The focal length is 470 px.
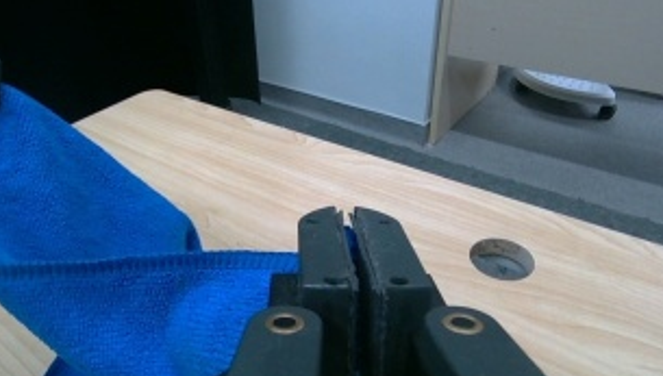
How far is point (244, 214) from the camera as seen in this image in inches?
17.50

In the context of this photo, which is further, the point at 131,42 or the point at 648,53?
the point at 131,42

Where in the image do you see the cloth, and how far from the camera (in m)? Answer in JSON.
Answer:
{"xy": [114, 292], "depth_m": 0.138}

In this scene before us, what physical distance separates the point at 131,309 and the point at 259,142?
0.43m

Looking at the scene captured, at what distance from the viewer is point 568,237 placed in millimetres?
408

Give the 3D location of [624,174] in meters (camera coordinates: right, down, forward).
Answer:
(0.897, -0.038, 1.502)

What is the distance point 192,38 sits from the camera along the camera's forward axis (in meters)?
1.61

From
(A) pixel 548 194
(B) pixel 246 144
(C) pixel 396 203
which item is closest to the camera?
(C) pixel 396 203

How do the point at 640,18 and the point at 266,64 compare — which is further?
the point at 266,64

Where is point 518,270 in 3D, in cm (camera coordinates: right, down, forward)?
(14.7, 6.6, 37.8)

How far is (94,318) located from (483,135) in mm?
1719

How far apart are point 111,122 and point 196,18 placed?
3.466 ft

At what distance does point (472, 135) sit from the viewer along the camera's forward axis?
1734mm

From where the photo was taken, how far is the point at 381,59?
163.3 centimetres

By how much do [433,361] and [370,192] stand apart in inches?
15.95

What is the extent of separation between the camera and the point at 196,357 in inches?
4.81

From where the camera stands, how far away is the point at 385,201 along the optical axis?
45.7 cm

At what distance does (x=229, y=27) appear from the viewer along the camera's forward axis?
5.386 ft
